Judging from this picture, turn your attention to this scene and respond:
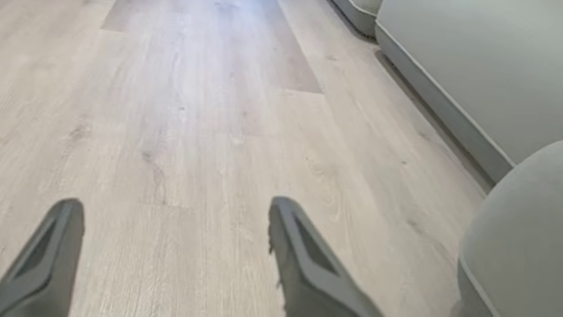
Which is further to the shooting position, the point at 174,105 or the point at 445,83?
the point at 445,83

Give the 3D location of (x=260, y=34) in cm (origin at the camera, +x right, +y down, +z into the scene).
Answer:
(-8.6, -48.3, 183.6)

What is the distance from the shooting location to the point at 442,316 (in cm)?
82.3

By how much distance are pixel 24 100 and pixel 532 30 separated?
1194mm

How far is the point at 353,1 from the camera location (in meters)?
2.03

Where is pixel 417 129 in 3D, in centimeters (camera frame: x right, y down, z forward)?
(37.0, -8.1, 140.2)

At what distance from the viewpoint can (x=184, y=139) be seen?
3.572 ft

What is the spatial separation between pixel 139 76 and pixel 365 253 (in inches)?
31.68

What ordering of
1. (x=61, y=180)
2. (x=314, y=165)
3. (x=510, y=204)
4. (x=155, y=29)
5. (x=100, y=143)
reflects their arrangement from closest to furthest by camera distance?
(x=510, y=204)
(x=61, y=180)
(x=100, y=143)
(x=314, y=165)
(x=155, y=29)

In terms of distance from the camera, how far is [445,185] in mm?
1179

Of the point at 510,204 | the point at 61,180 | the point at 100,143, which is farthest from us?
the point at 100,143

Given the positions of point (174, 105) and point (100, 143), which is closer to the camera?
point (100, 143)

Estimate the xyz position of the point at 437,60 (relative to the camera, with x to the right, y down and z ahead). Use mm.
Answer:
(426, -276, 1417)

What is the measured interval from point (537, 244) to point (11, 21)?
157.5cm

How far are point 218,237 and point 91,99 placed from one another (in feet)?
1.86

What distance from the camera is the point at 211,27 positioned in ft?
5.90

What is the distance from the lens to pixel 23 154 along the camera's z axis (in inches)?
35.05

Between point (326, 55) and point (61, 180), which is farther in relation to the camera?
point (326, 55)

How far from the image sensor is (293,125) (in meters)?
1.26

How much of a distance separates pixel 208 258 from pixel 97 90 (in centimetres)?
64.1

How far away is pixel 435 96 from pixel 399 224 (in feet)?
1.80

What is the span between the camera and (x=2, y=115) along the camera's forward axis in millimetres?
989

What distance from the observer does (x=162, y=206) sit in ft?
2.85
